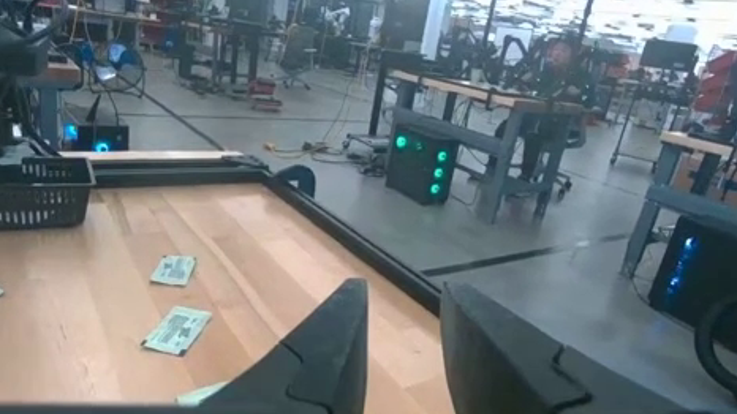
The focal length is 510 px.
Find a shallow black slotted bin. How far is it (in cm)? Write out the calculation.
Position in the image: (29, 195)
Endpoints: (5, 166), (5, 229)
Size in the image = 229 - 166 = 63 px
Real size ≈ 6.7 cm
Depth = focal length * real size / size in the image = 510 * 6.7 / 63 = 54.2 cm
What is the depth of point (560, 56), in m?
3.13
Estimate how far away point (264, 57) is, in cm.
482.9
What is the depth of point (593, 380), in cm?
6.4
